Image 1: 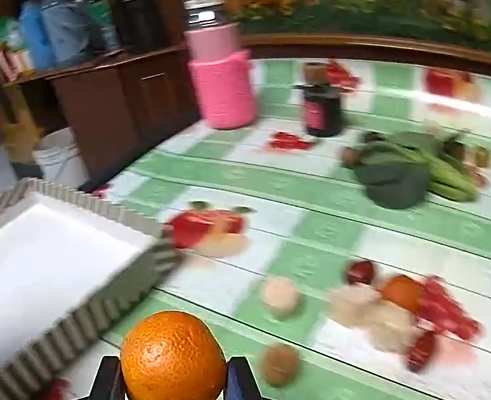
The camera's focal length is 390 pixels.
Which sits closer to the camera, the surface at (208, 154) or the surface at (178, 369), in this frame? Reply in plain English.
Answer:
It looks like the surface at (178, 369) is nearer.
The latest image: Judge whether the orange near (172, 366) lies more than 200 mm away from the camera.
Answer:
nope
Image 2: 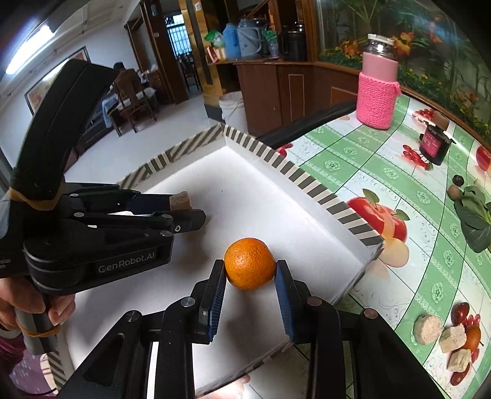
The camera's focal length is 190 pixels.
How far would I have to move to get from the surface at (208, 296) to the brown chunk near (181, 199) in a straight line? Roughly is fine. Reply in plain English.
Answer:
About 102 mm apart.
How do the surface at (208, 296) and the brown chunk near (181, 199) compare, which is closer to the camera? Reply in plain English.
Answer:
The surface at (208, 296) is in front.
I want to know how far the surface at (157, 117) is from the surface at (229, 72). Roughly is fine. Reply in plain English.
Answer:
It comes to 1815 mm.
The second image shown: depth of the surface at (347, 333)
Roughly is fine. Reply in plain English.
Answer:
Somewhere near 62 mm.
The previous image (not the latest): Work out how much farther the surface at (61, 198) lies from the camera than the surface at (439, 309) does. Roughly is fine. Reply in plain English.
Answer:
128 mm more distance.
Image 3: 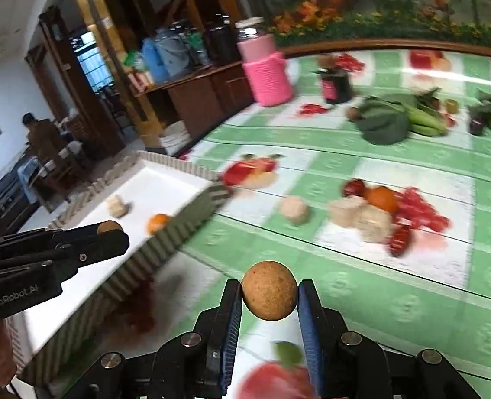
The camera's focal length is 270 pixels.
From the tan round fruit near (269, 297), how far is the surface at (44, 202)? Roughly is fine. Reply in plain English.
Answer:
I'd say 3987 mm.
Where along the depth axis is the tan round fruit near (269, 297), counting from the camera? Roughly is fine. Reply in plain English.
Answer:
Its depth is about 107 mm.
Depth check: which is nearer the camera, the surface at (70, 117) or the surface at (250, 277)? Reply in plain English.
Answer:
The closer one is the surface at (250, 277).
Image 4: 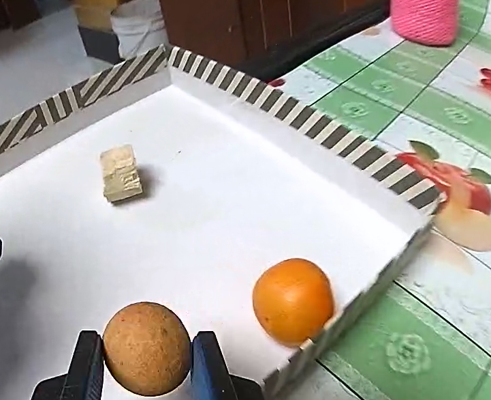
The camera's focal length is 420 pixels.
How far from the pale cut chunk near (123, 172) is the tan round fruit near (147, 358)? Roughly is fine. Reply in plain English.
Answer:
They're about 136 mm apart.
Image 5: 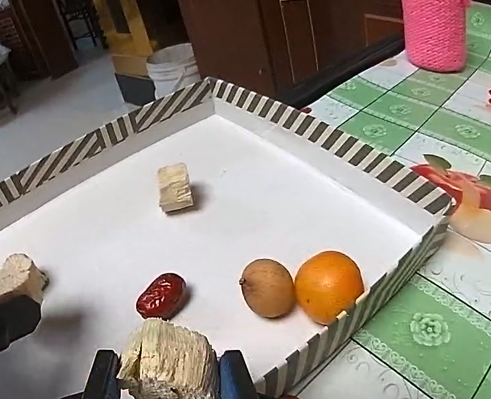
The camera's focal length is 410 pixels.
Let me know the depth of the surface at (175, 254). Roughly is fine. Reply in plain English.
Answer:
240 mm from the camera.
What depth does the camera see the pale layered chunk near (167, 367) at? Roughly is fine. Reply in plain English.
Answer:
Around 103 mm.
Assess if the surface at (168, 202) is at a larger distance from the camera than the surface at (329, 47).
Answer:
nope
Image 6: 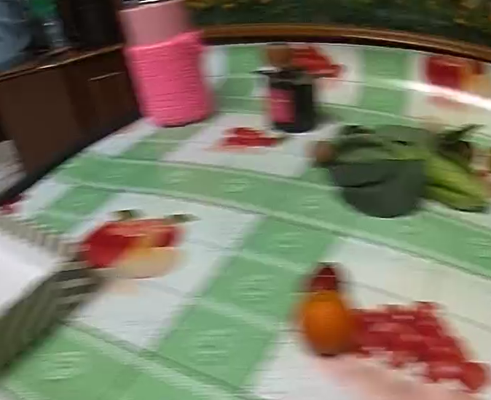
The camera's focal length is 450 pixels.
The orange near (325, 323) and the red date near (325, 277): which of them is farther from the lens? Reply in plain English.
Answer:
The red date, I'd say.
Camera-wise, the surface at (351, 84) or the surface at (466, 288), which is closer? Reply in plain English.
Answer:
The surface at (466, 288) is the nearer one.
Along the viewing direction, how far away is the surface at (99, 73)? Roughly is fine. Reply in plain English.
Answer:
1440 mm, roughly.
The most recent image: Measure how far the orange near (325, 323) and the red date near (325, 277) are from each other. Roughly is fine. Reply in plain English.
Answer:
Straight line: 41 mm.
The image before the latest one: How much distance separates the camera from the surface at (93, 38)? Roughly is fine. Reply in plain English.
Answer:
3814 mm.
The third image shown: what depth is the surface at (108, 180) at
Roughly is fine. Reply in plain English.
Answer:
Around 412 mm.
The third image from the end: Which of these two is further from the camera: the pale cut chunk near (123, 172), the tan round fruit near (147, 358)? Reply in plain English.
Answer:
The farther one is the pale cut chunk.
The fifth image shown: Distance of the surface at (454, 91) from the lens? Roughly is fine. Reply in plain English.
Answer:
Looks like 391 mm.
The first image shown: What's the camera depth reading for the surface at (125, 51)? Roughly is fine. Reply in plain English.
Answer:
Its depth is about 1504 mm.
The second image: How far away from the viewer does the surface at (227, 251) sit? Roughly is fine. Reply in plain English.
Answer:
Roughly 119 mm from the viewpoint.
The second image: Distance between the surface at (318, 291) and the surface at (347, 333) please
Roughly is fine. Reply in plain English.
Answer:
Approximately 73 mm.
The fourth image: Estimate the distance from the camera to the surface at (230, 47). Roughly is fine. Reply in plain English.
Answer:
Approximately 1523 mm.
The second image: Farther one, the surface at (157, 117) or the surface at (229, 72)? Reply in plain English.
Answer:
I'd go with the surface at (157, 117).
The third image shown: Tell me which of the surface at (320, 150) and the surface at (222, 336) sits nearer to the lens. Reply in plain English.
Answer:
The surface at (222, 336) is nearer the lens.
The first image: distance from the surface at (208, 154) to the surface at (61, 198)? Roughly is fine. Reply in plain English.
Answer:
Somewhere around 194 mm.
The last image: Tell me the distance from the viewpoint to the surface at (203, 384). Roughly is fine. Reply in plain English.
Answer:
It's 202 mm away.
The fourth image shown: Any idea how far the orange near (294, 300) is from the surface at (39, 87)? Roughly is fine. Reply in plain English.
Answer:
Estimated: 2334 mm.
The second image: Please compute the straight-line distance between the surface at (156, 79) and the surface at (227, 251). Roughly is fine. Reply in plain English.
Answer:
Roughly 3941 mm.
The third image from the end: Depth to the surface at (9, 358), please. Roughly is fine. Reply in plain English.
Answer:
About 165 mm.
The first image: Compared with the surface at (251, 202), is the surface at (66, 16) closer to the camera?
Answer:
nope
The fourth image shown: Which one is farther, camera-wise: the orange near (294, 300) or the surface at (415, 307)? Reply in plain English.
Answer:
The surface at (415, 307) lies farther out.
